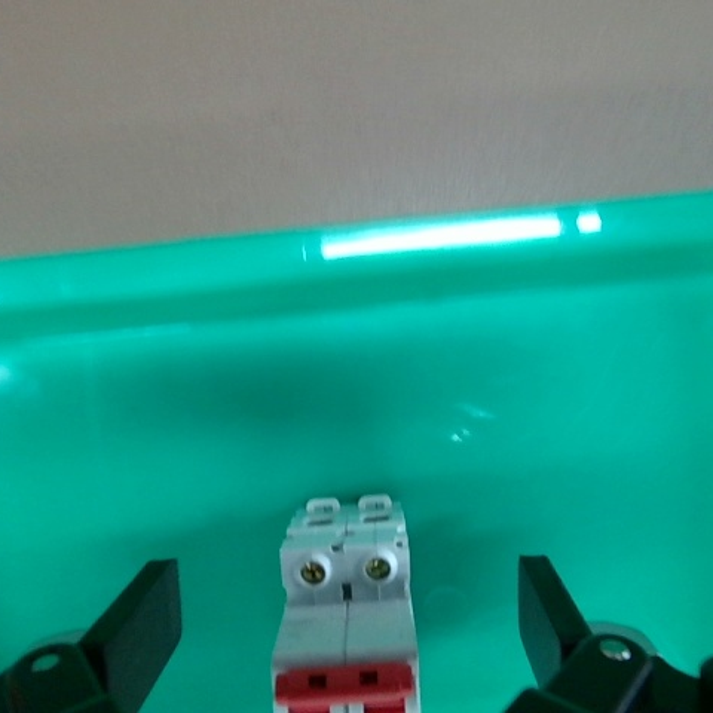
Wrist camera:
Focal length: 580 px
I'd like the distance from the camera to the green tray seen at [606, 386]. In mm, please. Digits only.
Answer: 197
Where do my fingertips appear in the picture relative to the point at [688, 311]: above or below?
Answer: below
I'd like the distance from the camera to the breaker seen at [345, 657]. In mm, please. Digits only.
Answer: 132
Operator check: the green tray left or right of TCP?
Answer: right
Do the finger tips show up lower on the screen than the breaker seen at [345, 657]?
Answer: no
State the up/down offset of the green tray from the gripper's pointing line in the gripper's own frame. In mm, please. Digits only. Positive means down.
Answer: -46
